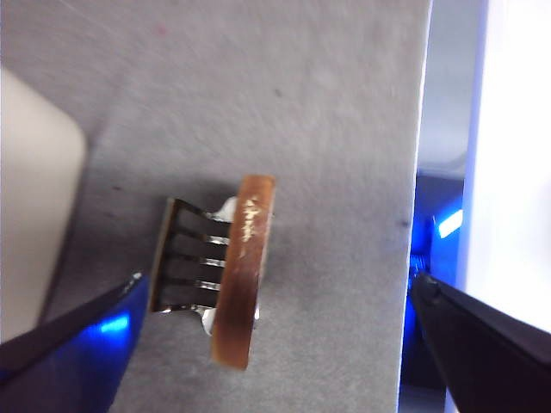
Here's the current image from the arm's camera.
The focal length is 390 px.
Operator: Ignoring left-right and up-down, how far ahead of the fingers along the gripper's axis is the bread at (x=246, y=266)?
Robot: That'd be 0.046 m.
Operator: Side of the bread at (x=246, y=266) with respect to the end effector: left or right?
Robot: Hmm, left.
